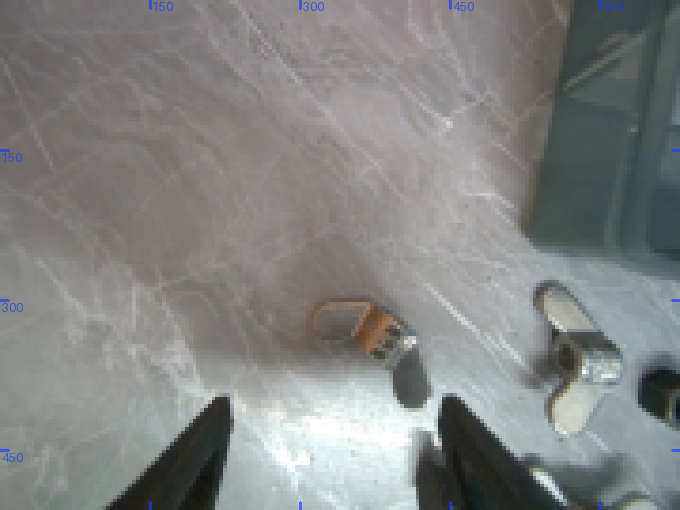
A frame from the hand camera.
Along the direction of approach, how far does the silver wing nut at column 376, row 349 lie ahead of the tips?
About 2.2 cm along the axis.
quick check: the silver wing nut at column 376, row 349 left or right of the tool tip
right
